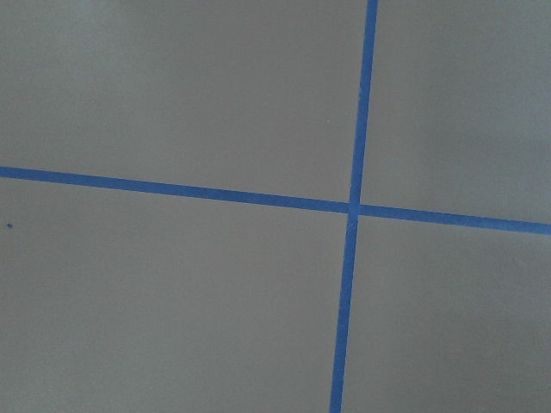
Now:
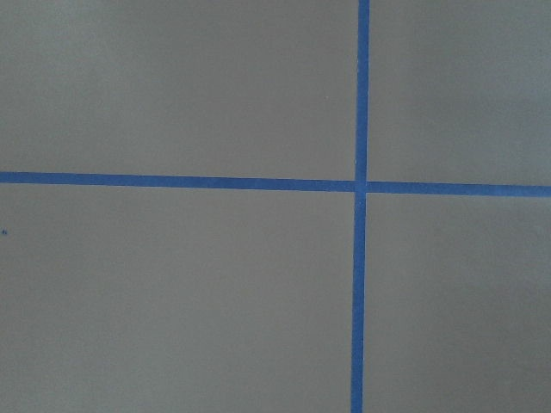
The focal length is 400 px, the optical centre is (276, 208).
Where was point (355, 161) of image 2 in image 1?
[351, 184]
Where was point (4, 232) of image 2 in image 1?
[9, 225]
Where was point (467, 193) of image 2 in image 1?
[455, 223]
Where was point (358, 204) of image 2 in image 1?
[350, 225]
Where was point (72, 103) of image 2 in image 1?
[85, 108]
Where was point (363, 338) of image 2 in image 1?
[346, 355]
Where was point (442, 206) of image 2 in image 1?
[430, 234]
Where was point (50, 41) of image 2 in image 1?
[69, 48]
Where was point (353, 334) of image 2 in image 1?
[336, 350]
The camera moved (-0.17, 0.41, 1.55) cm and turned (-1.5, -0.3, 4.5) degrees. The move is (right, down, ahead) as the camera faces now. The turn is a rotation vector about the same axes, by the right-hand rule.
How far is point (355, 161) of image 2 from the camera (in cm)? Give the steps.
Same point in image 1: (351, 184)
Lens distortion: small
Corrected for the turn = (351, 184) rotated by (1.5, 0.3, -4.5) degrees = (351, 168)
Disparity in y = 168 - 161 = 7 px, too small to triangulate
Estimated depth ~ 35.0 cm
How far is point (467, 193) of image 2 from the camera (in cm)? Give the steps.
Same point in image 1: (455, 223)
Lens distortion: small
Corrected for the turn = (455, 223) rotated by (1.5, 0.3, -4.5) degrees = (458, 198)
Disparity in x = 458 - 467 = -9 px, too small to triangulate
Estimated depth ~ 34.7 cm
